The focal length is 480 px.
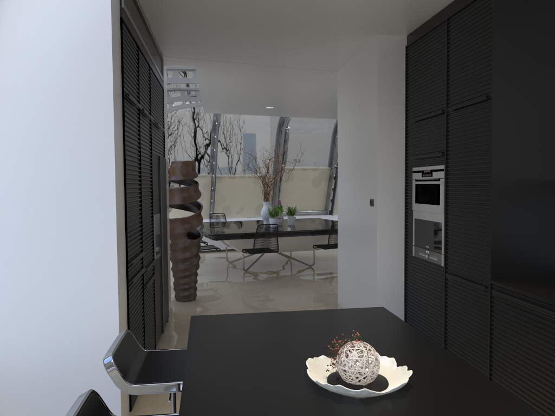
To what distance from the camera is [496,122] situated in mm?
3173

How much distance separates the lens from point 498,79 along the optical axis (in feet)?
10.4

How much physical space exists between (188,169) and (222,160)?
4.85m

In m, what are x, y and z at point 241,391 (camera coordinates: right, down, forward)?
(-0.11, 0.58, 1.52)

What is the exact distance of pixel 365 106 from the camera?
4.89 metres

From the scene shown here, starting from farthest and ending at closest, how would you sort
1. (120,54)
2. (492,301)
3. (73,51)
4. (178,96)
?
(178,96) → (492,301) → (120,54) → (73,51)

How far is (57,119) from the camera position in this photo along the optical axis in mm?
2710

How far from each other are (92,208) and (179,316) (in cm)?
307

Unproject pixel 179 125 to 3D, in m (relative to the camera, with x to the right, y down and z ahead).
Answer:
(-2.10, -1.78, 10.33)

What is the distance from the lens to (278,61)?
5433 mm

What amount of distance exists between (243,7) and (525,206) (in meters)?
2.55

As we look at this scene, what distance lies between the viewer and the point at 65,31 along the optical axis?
2.69 meters

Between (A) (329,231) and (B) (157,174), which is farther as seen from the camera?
(A) (329,231)

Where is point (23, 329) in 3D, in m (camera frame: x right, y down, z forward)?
(-1.45, 0.69, 2.74)

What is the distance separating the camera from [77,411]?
4.58 feet

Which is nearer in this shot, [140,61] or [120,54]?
[120,54]

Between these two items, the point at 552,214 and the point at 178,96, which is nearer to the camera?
the point at 552,214

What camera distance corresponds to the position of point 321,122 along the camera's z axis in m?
11.4

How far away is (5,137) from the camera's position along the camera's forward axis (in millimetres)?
2681

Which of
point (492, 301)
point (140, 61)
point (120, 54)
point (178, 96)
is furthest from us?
point (178, 96)

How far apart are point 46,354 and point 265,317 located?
53.5 inches

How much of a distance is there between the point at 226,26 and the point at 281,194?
7595 millimetres

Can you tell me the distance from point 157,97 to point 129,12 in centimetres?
104
